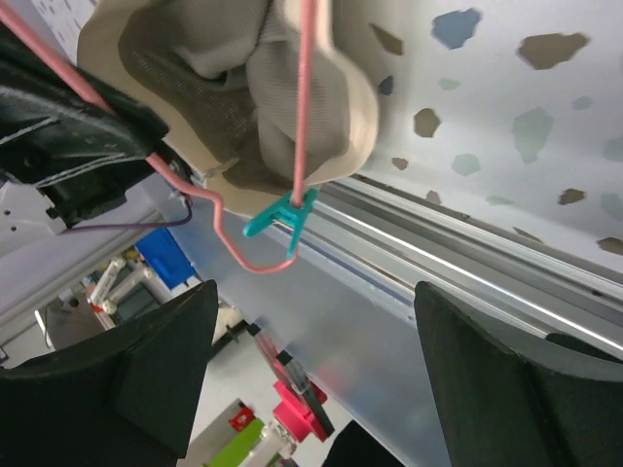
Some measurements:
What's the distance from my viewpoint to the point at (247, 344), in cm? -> 253.6 centimetres or so.
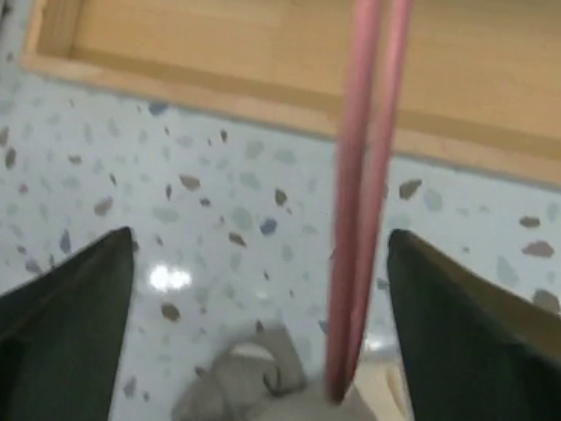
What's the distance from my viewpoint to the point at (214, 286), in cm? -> 51.7 centimetres or so.
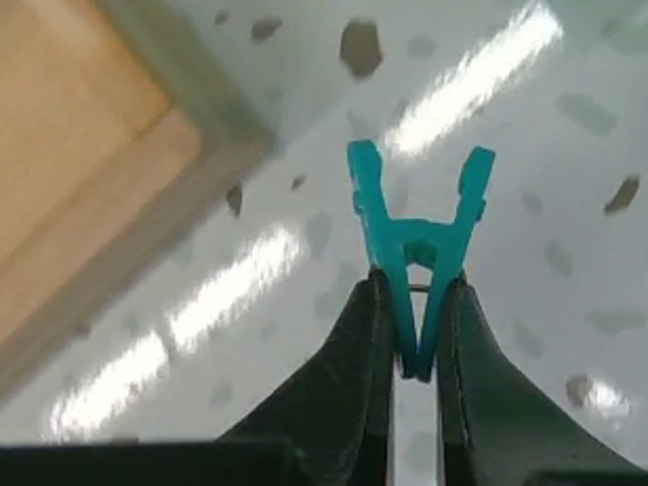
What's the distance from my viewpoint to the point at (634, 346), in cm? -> 25.8 centimetres or so.
